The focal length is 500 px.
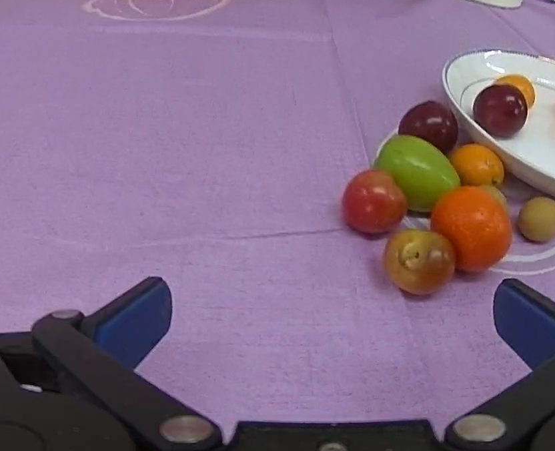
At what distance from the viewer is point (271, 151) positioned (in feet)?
0.961

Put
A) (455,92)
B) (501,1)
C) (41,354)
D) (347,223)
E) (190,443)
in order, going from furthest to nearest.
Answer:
(501,1) > (455,92) > (347,223) > (41,354) > (190,443)

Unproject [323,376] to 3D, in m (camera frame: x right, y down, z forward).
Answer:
(0.017, 0.059, 0.186)

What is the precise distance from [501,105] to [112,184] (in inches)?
9.67

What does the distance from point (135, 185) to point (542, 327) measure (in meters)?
0.214

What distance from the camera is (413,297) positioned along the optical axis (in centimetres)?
21.7

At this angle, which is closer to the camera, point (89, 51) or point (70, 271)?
point (70, 271)

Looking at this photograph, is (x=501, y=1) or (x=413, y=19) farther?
(x=501, y=1)

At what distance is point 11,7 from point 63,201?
368 millimetres

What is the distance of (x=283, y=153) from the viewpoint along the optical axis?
11.50 inches

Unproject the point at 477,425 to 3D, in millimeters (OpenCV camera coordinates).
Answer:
(26, 28, 59)

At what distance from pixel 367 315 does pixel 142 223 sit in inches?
4.56

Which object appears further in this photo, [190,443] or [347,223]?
[347,223]

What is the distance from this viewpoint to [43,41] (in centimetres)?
39.4

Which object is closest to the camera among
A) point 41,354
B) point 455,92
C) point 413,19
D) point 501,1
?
point 41,354

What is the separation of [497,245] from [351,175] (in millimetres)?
100

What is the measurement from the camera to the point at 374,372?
188 mm

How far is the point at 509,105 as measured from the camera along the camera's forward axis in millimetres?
294

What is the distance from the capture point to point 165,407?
0.222 ft

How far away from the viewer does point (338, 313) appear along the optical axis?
20.9 centimetres

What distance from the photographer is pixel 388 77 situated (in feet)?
1.249

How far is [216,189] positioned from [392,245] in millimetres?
102

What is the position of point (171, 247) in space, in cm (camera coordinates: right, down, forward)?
(-5.0, 1.1, 23.0)
